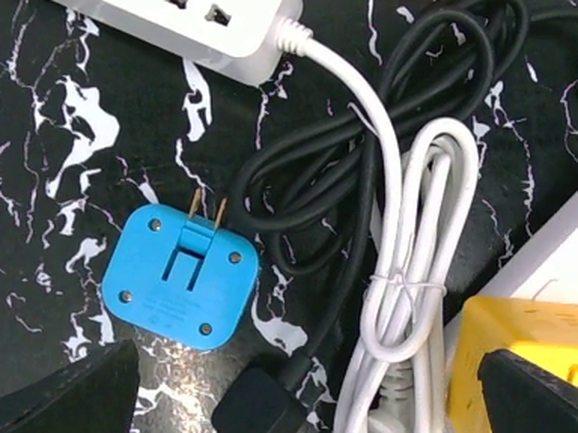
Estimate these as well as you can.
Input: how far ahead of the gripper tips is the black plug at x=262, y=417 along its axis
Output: 37 mm
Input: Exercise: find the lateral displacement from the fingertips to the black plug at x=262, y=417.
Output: left by 24 mm
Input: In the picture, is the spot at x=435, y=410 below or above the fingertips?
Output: below
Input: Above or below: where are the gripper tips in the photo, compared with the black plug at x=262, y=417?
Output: above
